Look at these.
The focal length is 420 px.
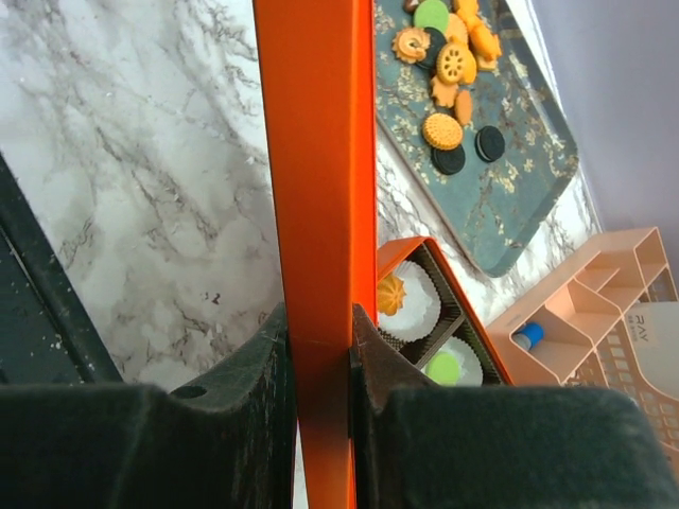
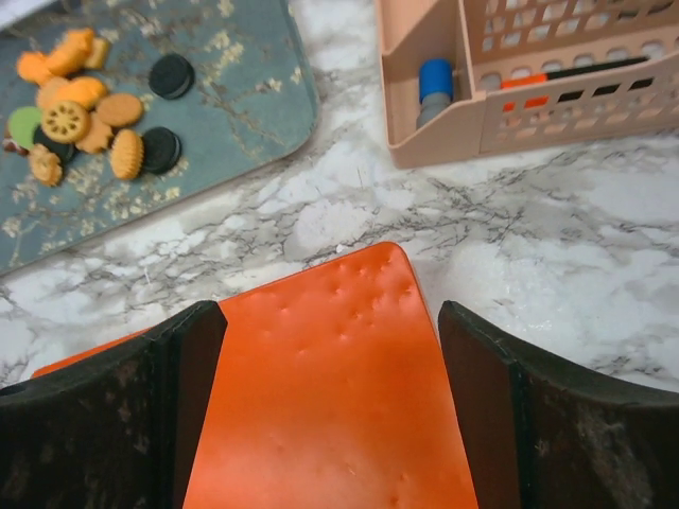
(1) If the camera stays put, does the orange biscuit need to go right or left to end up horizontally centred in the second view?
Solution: right
